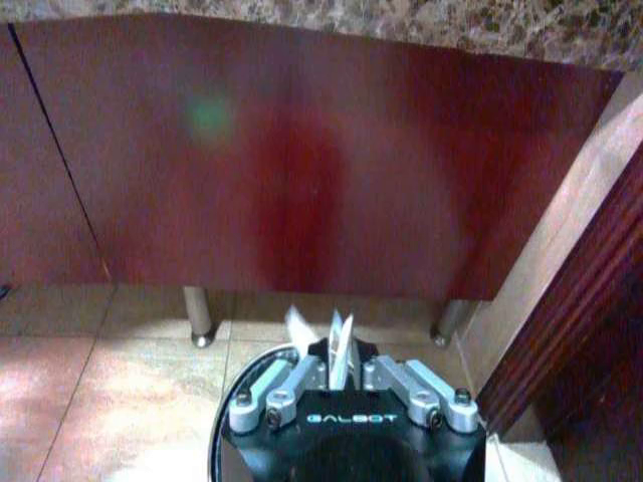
How far is the spot at [121, 235] from where the picture was taken in m? Answer in JSON.
Answer:
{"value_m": 0.499}
Report the depth value at the spot at [327, 134]. (in m) Answer in JSON.
Answer:
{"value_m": 0.434}
Depth reading at the spot at [525, 402] in m? Answer in JSON.
Answer:
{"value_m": 0.590}
How far away from the viewer does the spot at [558, 342] sit in m? Answer in JSON.
Answer:
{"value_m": 0.511}
How much distance separates the camera from the spot at [516, 178] in m? Answer in JSON.
Answer:
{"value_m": 0.492}
